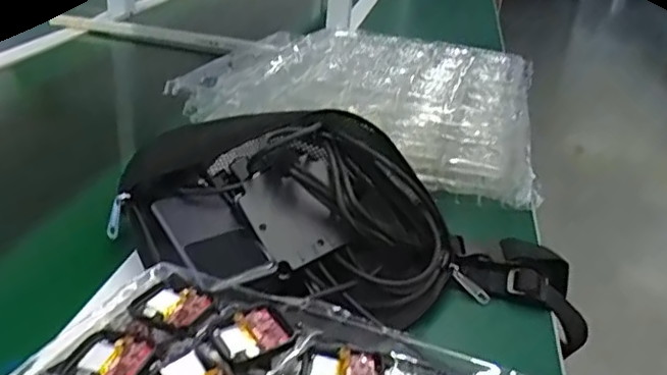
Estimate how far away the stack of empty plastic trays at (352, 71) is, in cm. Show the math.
Edge pixels: (166, 82), (530, 158)
Actual size ≈ 46.2 cm
Size in the image = √((530 − 166)² + (158 − 82)²) = 372 px
Focal length ≈ 620 px
Depth = focal length × actual size / size in the image = 620 × 46.2 / 372 = 77.0 cm
